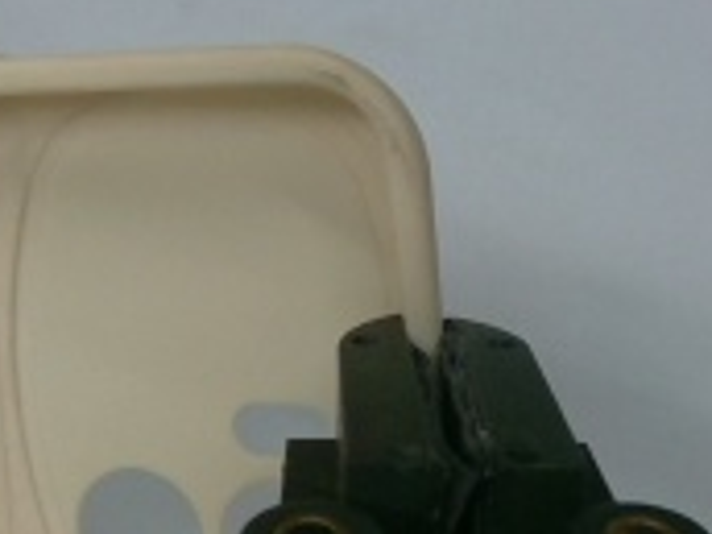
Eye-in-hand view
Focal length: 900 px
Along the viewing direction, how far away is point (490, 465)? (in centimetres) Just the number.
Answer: 7
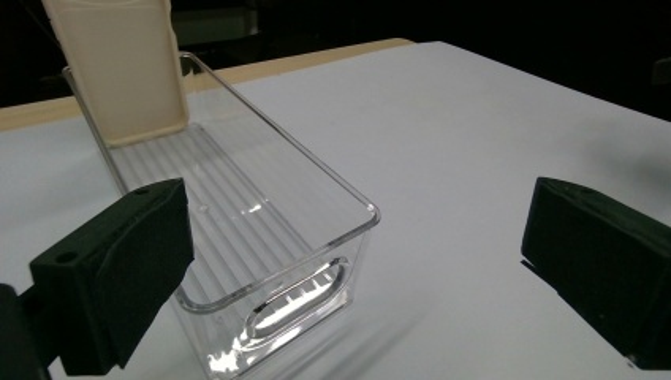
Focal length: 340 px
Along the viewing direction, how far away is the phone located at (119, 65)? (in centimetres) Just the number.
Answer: 28
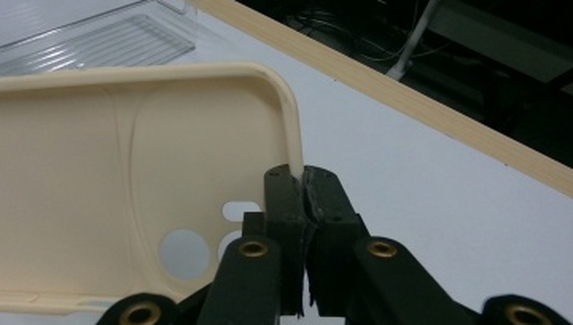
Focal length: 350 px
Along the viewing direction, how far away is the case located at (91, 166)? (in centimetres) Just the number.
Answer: 10
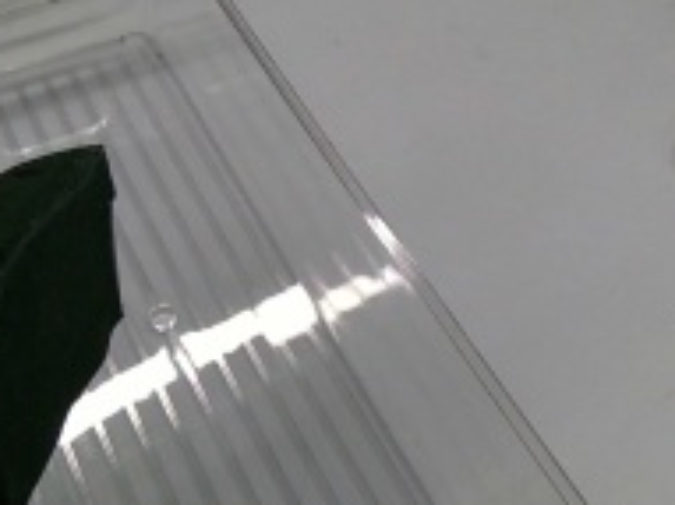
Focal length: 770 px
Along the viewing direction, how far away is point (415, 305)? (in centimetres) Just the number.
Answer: 27
